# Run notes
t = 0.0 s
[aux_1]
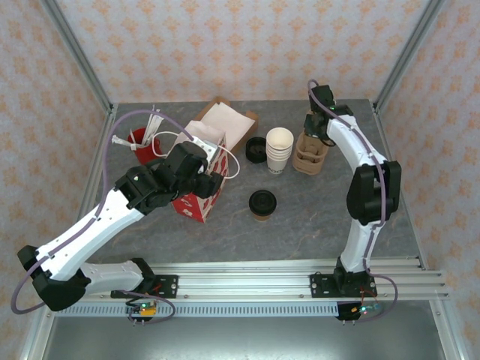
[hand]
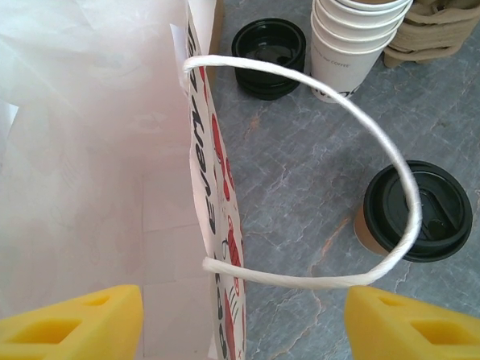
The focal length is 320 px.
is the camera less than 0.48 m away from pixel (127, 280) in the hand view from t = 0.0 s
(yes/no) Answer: yes
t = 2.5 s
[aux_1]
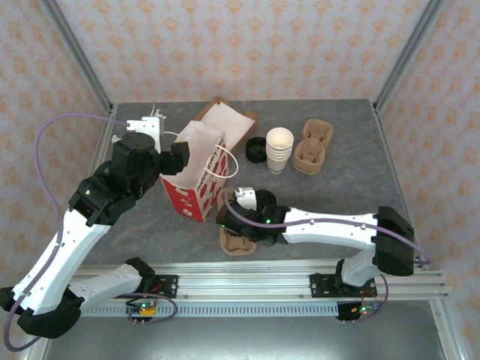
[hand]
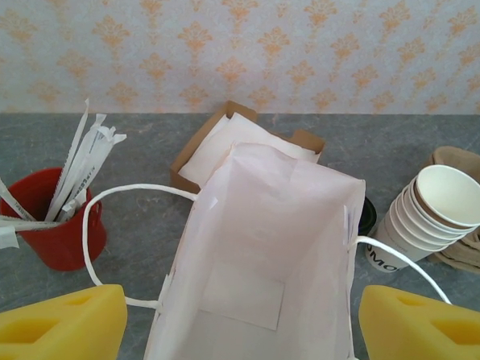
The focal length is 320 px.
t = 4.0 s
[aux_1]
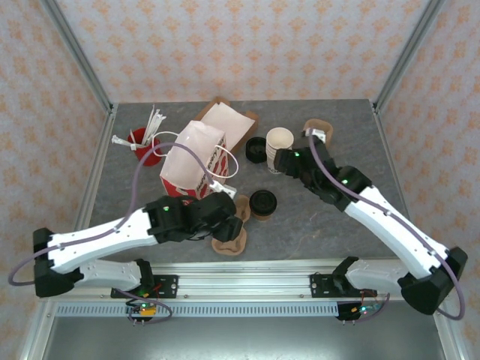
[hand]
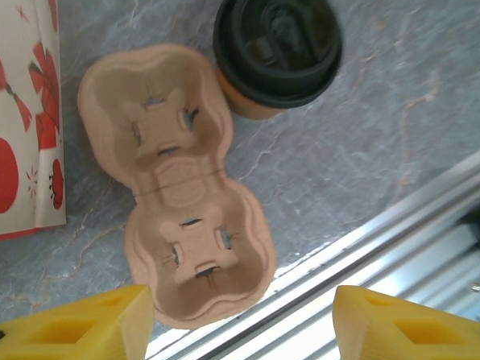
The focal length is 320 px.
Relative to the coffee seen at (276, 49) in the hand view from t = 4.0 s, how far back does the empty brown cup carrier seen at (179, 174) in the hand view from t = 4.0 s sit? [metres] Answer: 0.042
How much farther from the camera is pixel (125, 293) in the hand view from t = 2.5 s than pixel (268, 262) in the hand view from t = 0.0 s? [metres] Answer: 0.075
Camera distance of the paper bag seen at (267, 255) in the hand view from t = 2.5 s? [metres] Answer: 0.415
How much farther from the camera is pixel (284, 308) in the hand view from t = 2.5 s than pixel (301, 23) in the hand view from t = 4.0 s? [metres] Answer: 0.239
